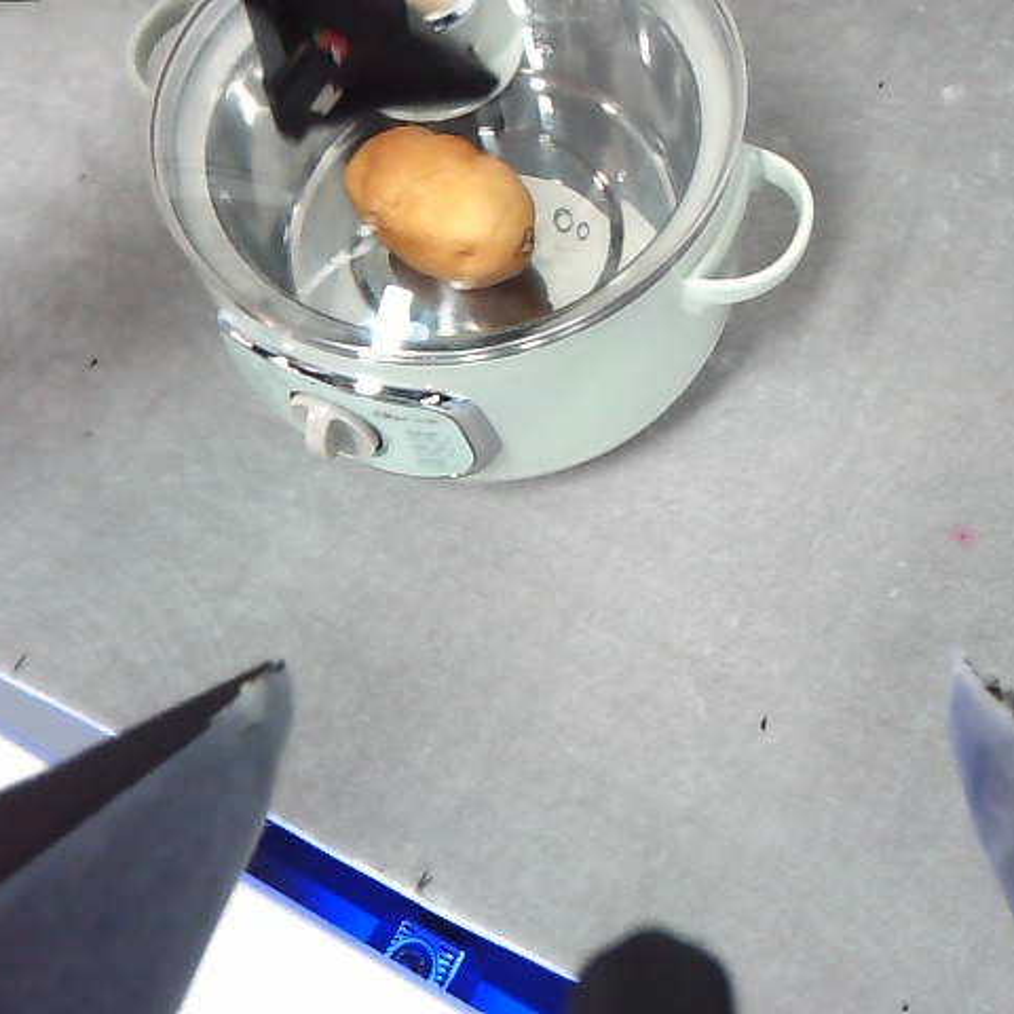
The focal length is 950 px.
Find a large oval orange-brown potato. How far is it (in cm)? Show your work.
Pixel: (446, 205)
Edge pixels: (350, 159), (532, 250)
Apparent size = sqrt((532 - 350)^2 + (250 - 159)^2) = 203 px
Actual size ≈ 9.0 cm
Distance from the camera = focal length * actual size / apparent size = 950 * 9.0 / 203 = 42.1 cm
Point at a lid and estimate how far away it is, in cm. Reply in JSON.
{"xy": [615, 121], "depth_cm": 46.8}
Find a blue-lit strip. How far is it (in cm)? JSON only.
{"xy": [296, 867], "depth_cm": 41.9}
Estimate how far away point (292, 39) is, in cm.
38.0
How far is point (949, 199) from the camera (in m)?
0.523
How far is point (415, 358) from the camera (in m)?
0.349
